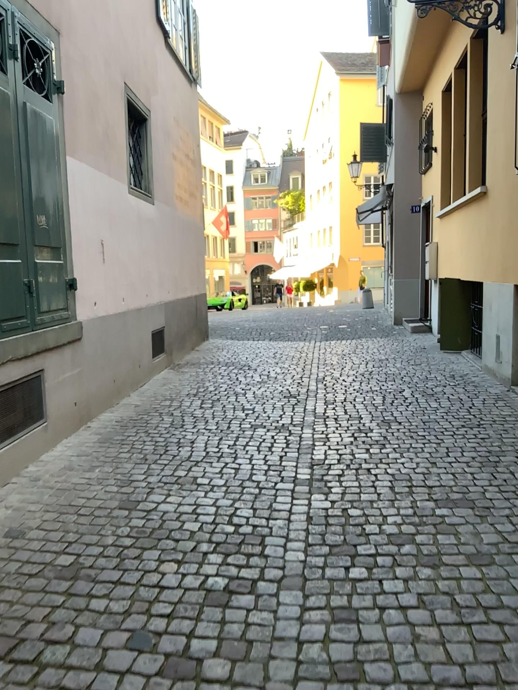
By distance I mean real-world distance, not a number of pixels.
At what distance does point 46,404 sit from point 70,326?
699mm

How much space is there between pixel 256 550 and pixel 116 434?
2179 millimetres

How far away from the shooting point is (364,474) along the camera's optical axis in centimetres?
359

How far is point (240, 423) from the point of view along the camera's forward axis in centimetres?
485

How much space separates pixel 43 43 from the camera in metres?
4.21

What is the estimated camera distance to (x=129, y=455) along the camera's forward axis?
13.2ft

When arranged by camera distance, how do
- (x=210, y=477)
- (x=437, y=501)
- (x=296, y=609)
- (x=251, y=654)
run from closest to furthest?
(x=251, y=654) → (x=296, y=609) → (x=437, y=501) → (x=210, y=477)

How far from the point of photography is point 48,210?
4109 millimetres

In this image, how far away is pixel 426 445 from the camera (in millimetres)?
4066

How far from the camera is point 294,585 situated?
7.73ft

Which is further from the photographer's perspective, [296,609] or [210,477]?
[210,477]

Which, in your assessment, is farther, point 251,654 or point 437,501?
point 437,501

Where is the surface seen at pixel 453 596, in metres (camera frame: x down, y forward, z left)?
(0.99, 2.21, -0.75)

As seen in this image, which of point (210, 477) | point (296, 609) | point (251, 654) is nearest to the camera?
point (251, 654)

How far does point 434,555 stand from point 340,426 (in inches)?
85.2

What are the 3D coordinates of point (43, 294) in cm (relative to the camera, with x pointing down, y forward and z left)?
(-30, 397, 148)

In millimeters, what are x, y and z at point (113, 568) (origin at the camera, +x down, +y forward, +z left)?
(1004, 2498, 627)

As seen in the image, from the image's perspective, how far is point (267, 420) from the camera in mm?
4914

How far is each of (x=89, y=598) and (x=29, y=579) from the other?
320 millimetres

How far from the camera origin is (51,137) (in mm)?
4246

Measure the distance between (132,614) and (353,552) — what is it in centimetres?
101

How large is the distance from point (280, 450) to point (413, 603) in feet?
6.62
